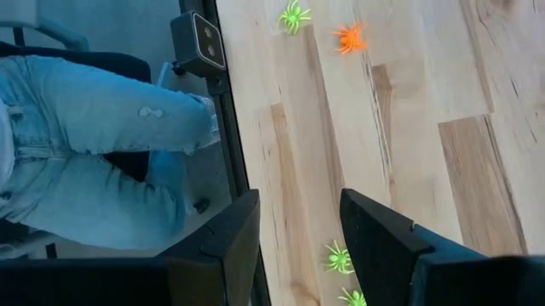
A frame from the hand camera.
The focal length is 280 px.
Prompt: How should I move, left or right, to get my gripper in line with the green spider at pixel <339, 257>?
Response: right

Prompt: Gripper vs the green spider at pixel <339, 257> in the camera picture: move up or move down to point straight at it?
Response: down

Prompt: How far should I advance the hand so its fingertips are level with the green spider at pixel <339, 257>, in mm? Digits only.
Response: 113

